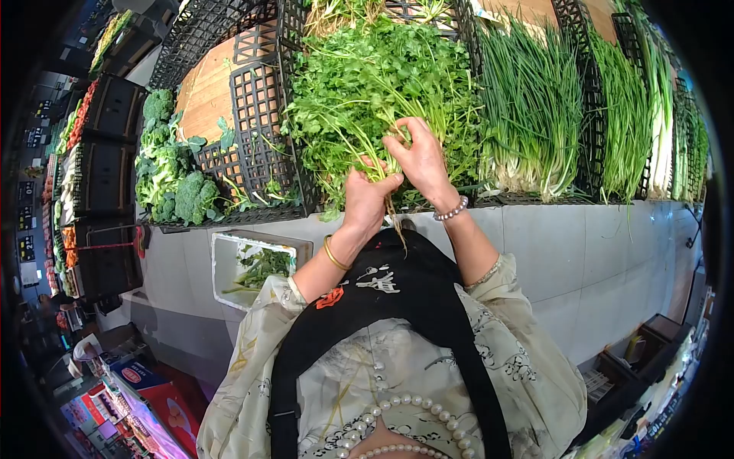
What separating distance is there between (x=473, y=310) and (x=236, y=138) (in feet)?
2.008

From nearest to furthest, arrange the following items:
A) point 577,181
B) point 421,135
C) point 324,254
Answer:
point 421,135, point 324,254, point 577,181

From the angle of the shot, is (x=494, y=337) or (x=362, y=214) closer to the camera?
(x=494, y=337)

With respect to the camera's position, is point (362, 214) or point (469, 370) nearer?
point (469, 370)

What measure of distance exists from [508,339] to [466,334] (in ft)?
0.143

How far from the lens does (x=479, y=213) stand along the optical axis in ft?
4.335

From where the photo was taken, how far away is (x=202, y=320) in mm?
1603

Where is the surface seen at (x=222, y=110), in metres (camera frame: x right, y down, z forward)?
(-0.364, -0.319, 0.477)

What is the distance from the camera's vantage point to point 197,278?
61.33 inches

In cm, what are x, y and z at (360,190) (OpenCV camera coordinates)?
(-0.2, -6.0, 33.5)

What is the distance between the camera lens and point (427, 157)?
29.7 centimetres

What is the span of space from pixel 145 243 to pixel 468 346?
2.533 m

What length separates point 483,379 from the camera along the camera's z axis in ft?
0.499

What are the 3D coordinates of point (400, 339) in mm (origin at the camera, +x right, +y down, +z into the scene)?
(38, 106, 215)

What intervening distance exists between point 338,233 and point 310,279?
0.268ft

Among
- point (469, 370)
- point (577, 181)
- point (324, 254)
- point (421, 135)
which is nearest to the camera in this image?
point (469, 370)

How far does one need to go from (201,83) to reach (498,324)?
0.804 metres

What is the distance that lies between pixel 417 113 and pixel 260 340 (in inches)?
16.11

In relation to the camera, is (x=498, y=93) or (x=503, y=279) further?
(x=498, y=93)

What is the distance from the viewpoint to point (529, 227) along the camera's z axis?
1.090 metres

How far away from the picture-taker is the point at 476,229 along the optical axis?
1.027 feet

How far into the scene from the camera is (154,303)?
5.020 ft

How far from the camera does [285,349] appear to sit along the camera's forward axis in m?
0.229
